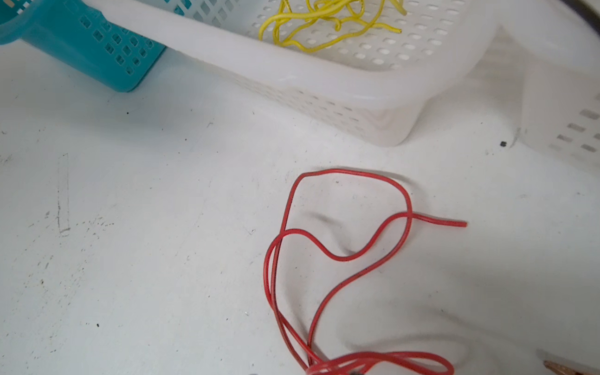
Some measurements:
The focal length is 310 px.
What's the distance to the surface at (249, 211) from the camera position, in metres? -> 0.233 m
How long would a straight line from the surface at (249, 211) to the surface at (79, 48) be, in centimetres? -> 18.8 cm
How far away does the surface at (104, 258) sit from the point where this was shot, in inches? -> 10.1 in
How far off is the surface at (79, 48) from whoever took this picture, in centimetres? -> 26.3 cm
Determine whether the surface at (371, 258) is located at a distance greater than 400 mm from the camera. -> nope
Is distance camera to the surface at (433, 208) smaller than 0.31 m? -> yep
